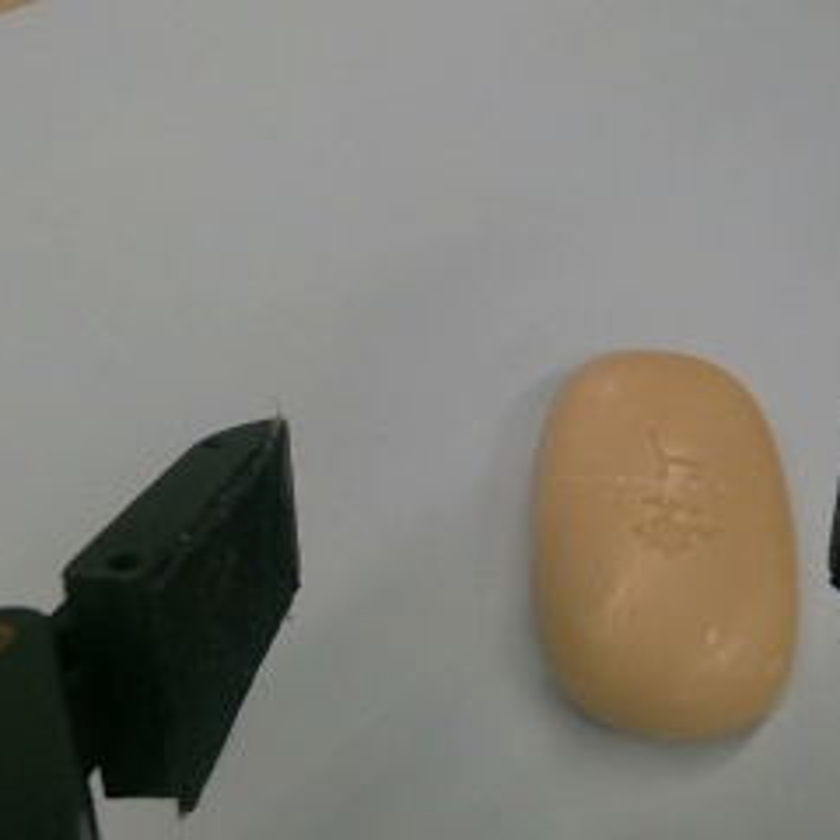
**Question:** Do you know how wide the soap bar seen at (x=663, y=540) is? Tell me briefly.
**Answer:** Best guess: 5.4 cm.

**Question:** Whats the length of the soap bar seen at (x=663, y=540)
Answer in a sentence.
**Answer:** I'd guess 8.7 cm.

